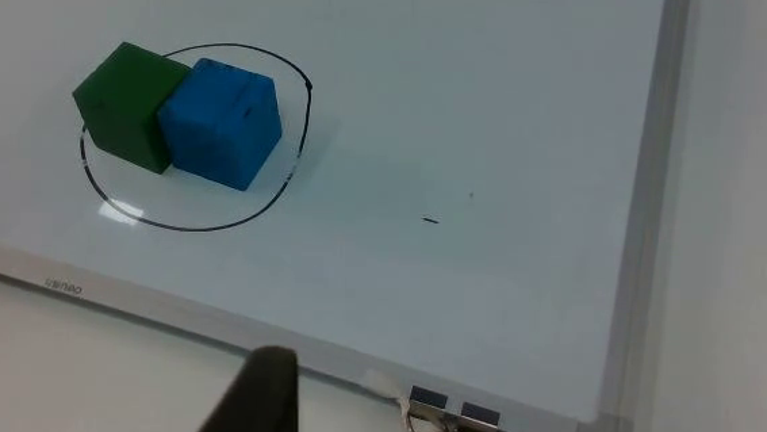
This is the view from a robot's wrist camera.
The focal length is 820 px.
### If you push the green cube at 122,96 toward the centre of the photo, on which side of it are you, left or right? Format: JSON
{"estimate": "left"}

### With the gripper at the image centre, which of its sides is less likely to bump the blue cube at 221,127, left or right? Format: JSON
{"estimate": "right"}

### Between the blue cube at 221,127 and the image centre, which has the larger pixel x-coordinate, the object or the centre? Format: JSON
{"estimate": "the centre"}

